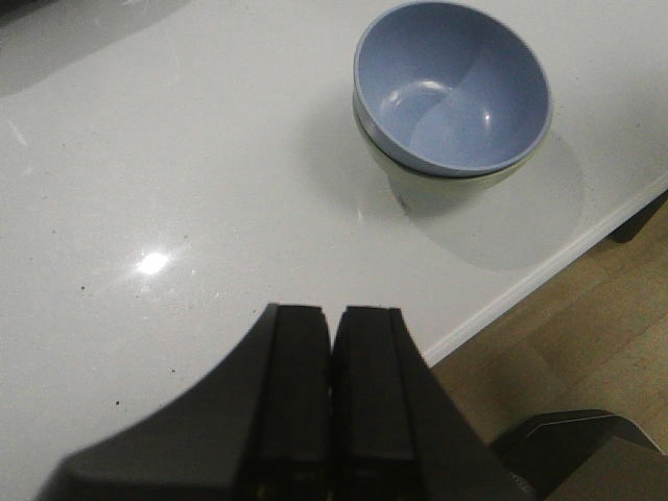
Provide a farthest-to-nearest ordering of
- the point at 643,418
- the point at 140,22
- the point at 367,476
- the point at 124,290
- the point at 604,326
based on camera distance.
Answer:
the point at 604,326 → the point at 643,418 → the point at 140,22 → the point at 124,290 → the point at 367,476

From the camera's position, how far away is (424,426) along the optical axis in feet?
0.253

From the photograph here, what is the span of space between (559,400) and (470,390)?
17.7 centimetres

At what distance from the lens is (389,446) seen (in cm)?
7.3

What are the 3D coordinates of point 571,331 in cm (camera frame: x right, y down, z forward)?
(50.3, 22.1, 109.6)

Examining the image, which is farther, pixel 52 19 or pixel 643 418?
pixel 643 418

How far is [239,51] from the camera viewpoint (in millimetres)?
457

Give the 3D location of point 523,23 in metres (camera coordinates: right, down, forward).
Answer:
(0.165, -0.178, 0.451)

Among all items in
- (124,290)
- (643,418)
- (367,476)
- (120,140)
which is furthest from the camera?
(643,418)

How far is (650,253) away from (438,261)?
103.1cm

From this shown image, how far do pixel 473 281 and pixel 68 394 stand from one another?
0.897ft

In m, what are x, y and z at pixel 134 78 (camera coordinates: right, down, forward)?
(-0.175, -0.129, 0.449)

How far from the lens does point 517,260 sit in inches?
13.90

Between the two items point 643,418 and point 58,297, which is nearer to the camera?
point 58,297

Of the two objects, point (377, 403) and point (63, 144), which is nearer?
point (377, 403)

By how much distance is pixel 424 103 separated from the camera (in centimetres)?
38.6

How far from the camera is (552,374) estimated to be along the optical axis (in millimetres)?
1059

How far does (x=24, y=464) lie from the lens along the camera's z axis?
1.021 ft

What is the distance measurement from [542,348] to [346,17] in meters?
0.871

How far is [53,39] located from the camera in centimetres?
47.8

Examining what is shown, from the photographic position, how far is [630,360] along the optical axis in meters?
1.063

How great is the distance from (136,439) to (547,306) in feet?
3.841

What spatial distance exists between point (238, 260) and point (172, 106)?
15.7 centimetres
